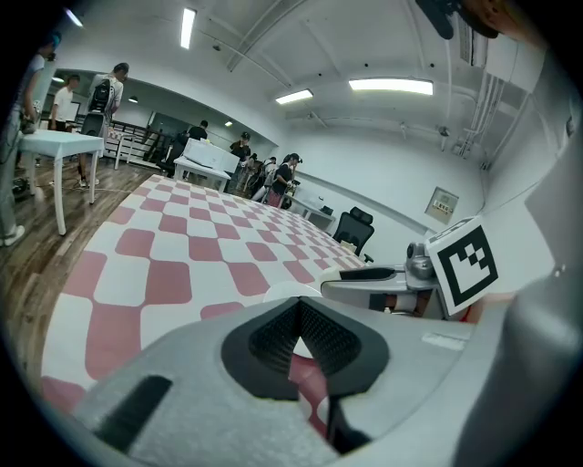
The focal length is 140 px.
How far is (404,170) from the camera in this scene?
213.9cm

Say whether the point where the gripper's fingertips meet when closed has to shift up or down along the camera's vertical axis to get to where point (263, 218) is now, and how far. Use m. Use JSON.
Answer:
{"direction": "up", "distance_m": 0.115}

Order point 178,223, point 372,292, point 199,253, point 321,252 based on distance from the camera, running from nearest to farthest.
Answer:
point 372,292 < point 199,253 < point 178,223 < point 321,252

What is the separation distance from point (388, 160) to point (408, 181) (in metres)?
0.599

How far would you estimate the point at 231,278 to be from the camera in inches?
8.85

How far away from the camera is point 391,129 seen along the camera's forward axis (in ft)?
7.143

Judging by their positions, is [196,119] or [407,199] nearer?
[407,199]

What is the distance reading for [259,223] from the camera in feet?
1.742

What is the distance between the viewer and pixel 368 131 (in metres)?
2.604

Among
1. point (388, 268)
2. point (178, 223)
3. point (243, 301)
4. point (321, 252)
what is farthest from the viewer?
point (321, 252)

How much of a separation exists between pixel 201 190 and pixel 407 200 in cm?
298.3

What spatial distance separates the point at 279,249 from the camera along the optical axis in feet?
1.364

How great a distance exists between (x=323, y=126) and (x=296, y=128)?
47.89 inches

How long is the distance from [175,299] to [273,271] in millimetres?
200

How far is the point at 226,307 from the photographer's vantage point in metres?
0.169

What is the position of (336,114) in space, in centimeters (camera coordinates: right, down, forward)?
(105.6, -296.5, 277.6)

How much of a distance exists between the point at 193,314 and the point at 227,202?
54.3 cm

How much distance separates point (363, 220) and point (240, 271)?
1.968m

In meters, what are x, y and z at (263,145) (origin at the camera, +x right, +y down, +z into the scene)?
(-1.227, -3.421, 4.866)

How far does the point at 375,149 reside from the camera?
8.224 feet

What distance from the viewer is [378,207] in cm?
248.0

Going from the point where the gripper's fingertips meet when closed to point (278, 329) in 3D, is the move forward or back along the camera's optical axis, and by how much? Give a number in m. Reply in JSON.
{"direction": "back", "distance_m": 0.034}

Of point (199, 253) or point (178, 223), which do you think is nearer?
point (199, 253)

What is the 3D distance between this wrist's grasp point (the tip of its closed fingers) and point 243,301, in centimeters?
13.4

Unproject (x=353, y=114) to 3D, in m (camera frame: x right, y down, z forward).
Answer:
(1.377, -2.734, 2.483)

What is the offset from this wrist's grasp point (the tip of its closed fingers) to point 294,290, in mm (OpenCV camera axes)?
(-8, 63, 150)

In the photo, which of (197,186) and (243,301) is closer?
(243,301)
